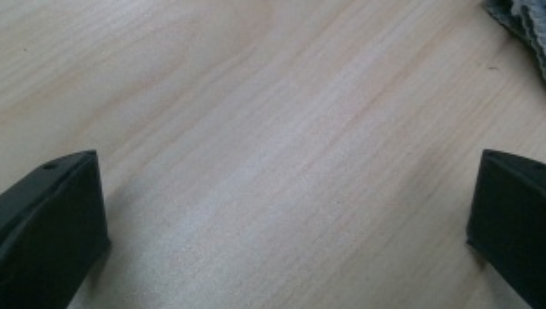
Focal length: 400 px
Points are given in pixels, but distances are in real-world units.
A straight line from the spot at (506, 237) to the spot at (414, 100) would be 5.1 centimetres long.
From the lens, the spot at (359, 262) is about 10.0 centimetres away.
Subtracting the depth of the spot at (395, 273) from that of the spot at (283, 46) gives 2.8 centimetres.
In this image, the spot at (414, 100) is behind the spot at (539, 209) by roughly 4.7 centimetres.
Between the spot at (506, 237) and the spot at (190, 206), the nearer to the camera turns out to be the spot at (506, 237).
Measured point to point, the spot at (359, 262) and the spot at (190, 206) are 4.5 centimetres apart.
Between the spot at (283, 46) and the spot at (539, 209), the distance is 8.3 centimetres.
